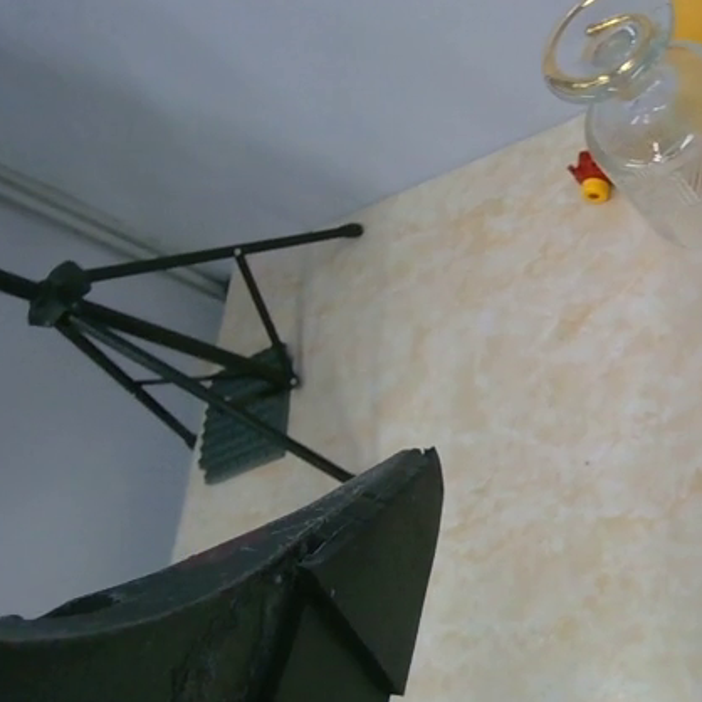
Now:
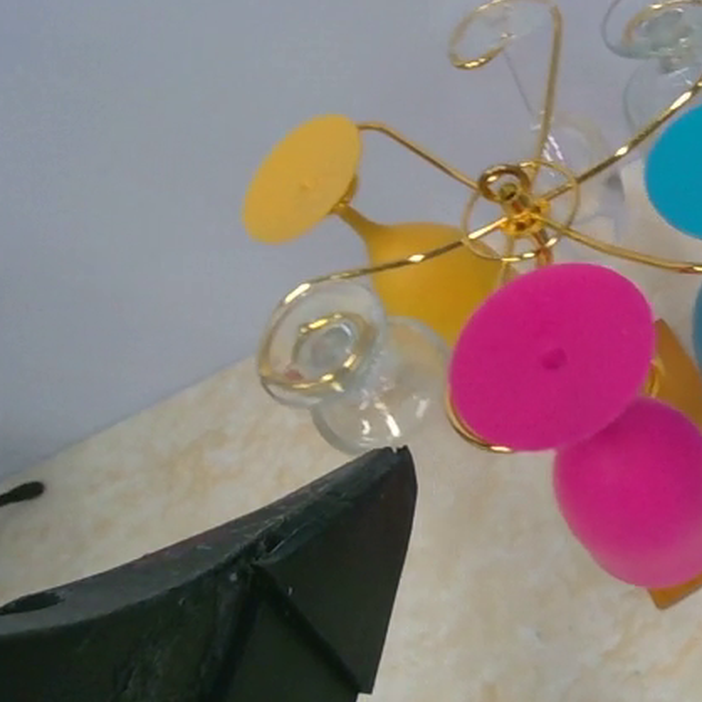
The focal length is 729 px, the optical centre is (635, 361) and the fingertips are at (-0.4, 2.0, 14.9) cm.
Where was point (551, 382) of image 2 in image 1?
out of view
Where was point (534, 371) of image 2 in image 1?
out of view
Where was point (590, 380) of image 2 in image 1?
out of view
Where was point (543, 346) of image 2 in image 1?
out of view
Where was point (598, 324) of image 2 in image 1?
out of view
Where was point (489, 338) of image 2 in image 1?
out of view
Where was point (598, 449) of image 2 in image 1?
out of view
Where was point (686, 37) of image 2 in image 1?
out of view
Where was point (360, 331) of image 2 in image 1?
[644, 35]
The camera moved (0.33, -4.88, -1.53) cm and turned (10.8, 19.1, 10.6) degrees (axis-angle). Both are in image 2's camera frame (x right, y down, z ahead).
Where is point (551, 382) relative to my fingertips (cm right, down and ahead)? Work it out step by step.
In image 1: out of view, so can't triangulate
Depth by eye: about 24.7 cm
Right of the camera = (x - centre x) * depth / focal length = (551 - 635) * 24.7 / 729 = -2.8 cm
Down from the camera = (y - centre y) * depth / focal length = (382 - 361) * 24.7 / 729 = 0.7 cm
Offset = (right, down, depth) - fingertips = (-2.8, 0.7, 24.7) - (-0.4, 2.0, 14.9) = (-2.4, -1.3, 9.8) cm
Is that point where the fingertips would close? no
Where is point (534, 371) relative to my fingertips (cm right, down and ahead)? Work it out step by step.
In image 1: out of view, so can't triangulate
Depth by eye: about 25.0 cm
Right of the camera = (x - centre x) * depth / focal length = (534 - 635) * 25.0 / 729 = -3.5 cm
Down from the camera = (y - centre y) * depth / focal length = (371 - 361) * 25.0 / 729 = 0.3 cm
Offset = (right, down, depth) - fingertips = (-3.5, 0.3, 25.0) - (-0.4, 2.0, 14.9) = (-3.1, -1.7, 10.1) cm
Is that point where the fingertips would close? no
